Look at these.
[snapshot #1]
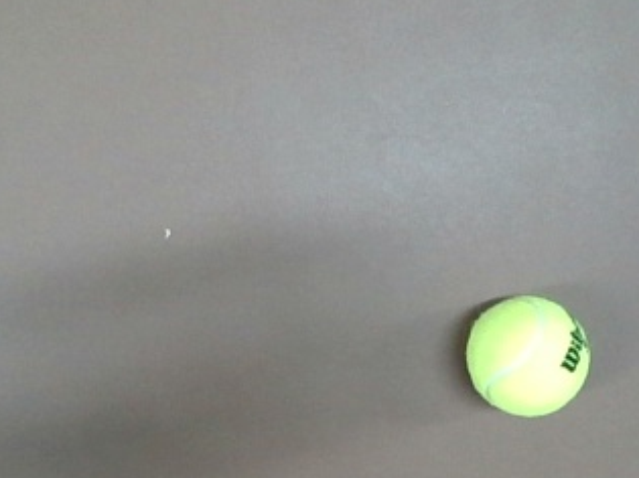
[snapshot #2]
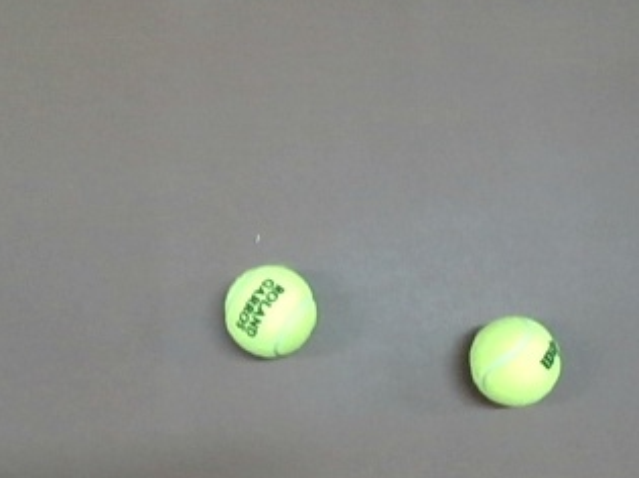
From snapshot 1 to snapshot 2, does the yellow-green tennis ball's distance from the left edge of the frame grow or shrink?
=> Shrink.
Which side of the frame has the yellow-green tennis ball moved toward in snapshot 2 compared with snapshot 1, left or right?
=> Left.
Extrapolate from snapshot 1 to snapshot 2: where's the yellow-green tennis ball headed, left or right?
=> Left.
